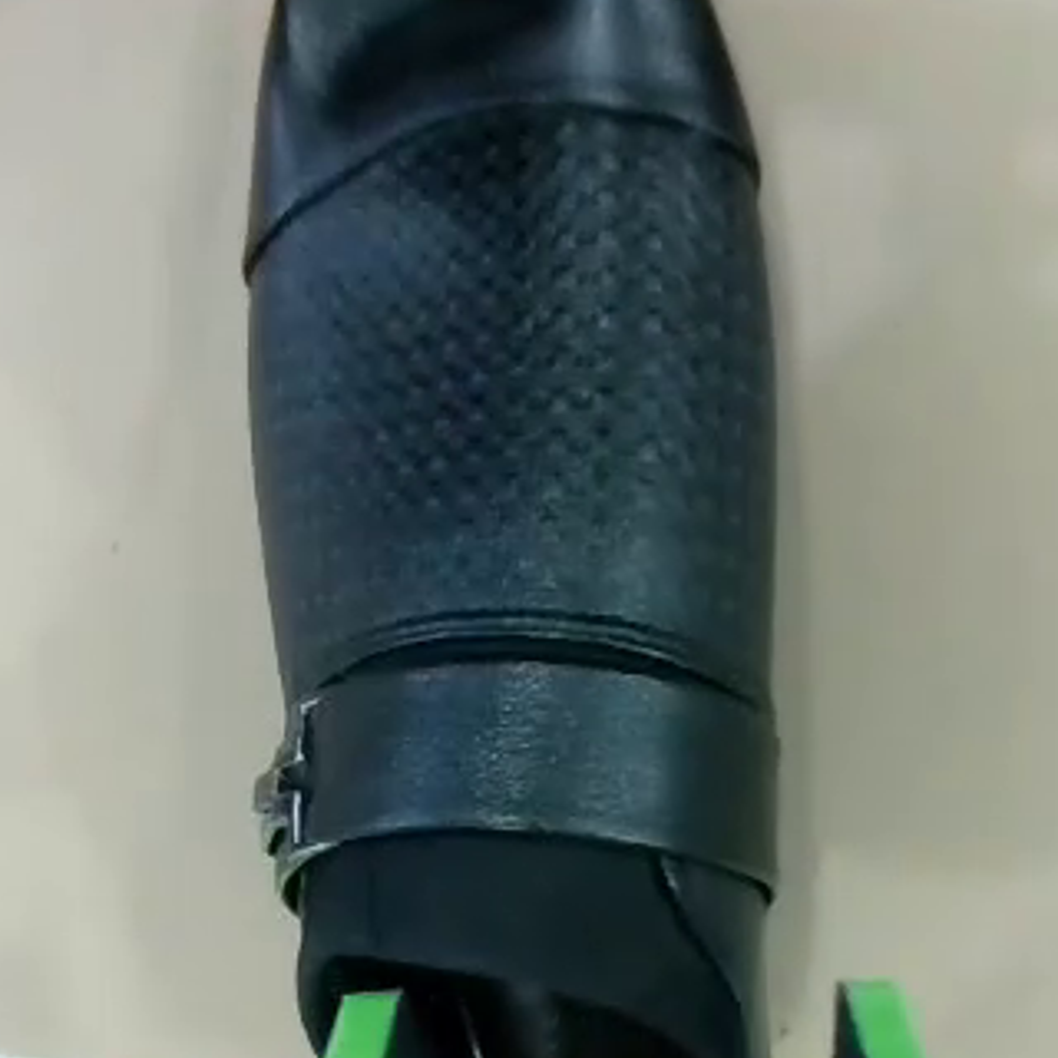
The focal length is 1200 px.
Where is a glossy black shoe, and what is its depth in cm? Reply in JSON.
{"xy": [510, 302], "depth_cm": 15.3}
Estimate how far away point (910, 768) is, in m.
0.232
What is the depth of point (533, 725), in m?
0.149
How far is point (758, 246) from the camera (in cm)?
16.6
